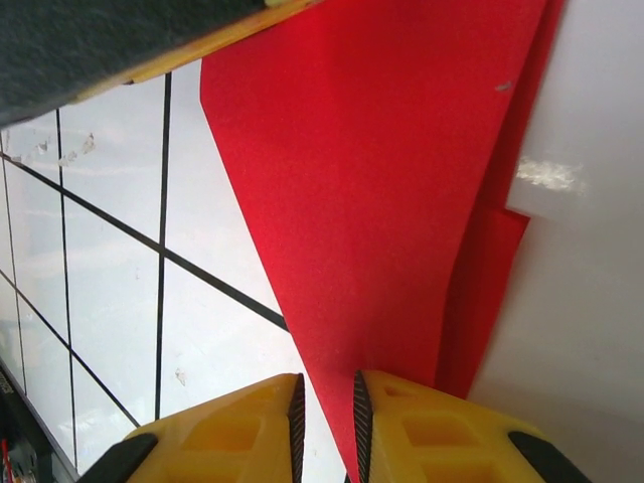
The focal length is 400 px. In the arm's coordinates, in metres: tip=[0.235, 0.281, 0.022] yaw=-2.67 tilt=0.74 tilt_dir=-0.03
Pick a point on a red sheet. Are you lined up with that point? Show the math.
Red sheet: pixel (356, 115)
Where the gripper would land if lowered straight down: (358, 374)
Offset right in the picture ≈ 0.002 m
Offset up in the picture ≈ 0.064 m
Picture right, in the arm's axes = (cos(yaw), sin(yaw)) = (cos(-2.67), sin(-2.67)) = (-0.891, -0.454)
Picture up, in the arm's axes = (-sin(yaw), cos(yaw)) = (0.454, -0.891)
Move = offset right * picture right + offset up * picture up = 0.002 * (-0.891, -0.454) + 0.064 * (0.454, -0.891) = (0.027, -0.058) m
Target = tip + move = (0.235, 0.281) + (0.027, -0.058) = (0.262, 0.223) m
Distance to move = sqrt(0.027^2 + (-0.058)^2) = 0.064 m
Lined up (within 0.02 m)? 0.064 >= 0.02, so no
